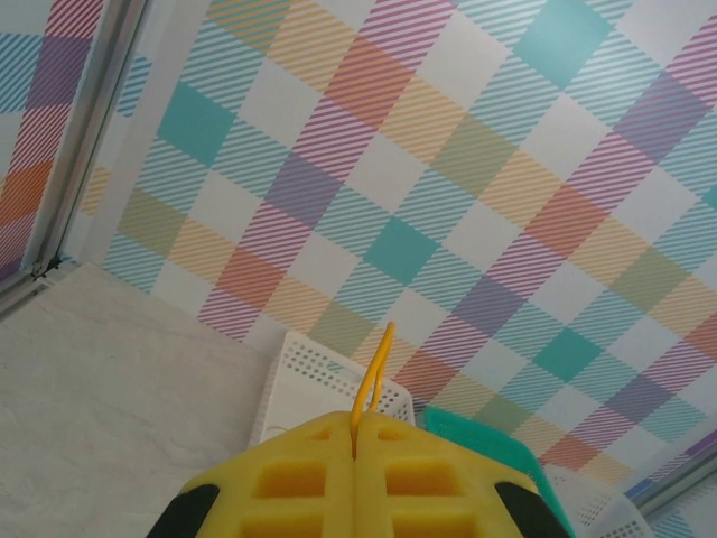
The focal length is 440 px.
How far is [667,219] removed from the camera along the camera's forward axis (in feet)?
2.08

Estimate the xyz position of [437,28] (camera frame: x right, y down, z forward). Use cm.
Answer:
(10.6, -30.1, 54.4)

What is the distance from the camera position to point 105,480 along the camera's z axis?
1.561ft

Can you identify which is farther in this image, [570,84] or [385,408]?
[385,408]

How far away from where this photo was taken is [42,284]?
0.64m

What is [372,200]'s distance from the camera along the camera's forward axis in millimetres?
646

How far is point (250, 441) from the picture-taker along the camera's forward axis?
589 mm

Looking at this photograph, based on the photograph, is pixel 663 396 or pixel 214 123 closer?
pixel 214 123

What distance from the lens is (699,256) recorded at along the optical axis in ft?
2.16

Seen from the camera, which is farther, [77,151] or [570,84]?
[77,151]

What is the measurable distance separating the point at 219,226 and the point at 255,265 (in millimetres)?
82

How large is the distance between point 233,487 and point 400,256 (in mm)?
630

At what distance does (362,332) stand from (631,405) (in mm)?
511

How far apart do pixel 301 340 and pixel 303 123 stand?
13.61 inches

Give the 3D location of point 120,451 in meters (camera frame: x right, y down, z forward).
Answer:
(-0.271, 0.211, 0.509)

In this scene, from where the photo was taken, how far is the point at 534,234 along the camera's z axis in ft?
2.15

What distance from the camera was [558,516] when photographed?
0.70 meters
